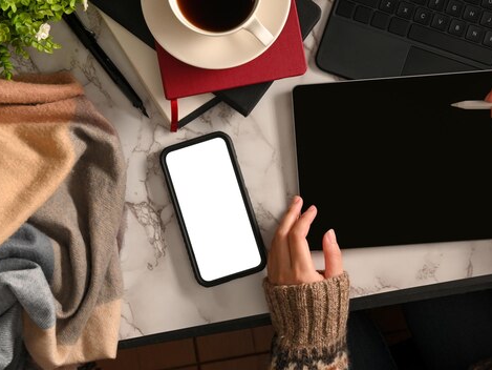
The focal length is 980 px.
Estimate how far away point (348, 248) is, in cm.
103.4
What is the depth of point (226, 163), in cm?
102.5
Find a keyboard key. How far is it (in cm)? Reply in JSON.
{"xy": [452, 44], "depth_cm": 104.0}
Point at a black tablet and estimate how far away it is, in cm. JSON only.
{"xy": [407, 162], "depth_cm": 103.7}
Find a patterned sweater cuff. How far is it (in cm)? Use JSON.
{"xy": [309, 311], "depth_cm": 102.2}
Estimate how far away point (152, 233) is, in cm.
103.0
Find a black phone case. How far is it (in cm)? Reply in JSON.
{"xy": [243, 198], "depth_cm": 102.6}
